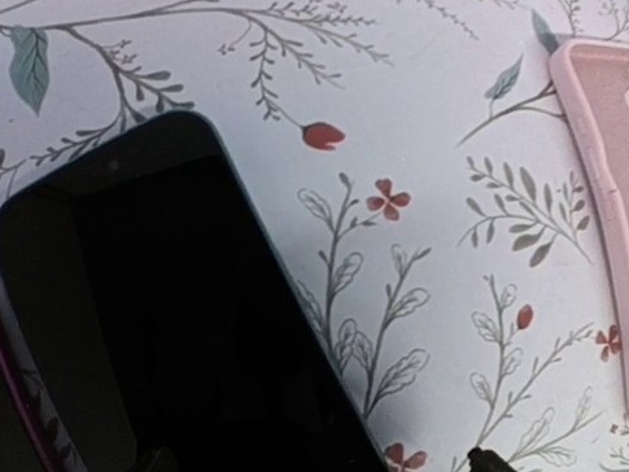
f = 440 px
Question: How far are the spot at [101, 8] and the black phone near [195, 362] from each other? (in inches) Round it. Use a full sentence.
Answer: The segment joining the spot at [101, 8] and the black phone near [195, 362] has a length of 5 inches.

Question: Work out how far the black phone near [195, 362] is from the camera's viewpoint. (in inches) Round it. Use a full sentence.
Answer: Looking through the camera, the black phone near [195, 362] is about 4 inches away.

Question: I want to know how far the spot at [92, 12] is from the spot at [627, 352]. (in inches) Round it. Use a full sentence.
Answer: The distance separating the spot at [92, 12] and the spot at [627, 352] is roughly 9 inches.

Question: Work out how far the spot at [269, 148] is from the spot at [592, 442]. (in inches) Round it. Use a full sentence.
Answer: The Euclidean distance from the spot at [269, 148] to the spot at [592, 442] measures 6 inches.

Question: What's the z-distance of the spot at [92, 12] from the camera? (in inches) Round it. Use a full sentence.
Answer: Measured from the camera, the spot at [92, 12] is 5 inches away.

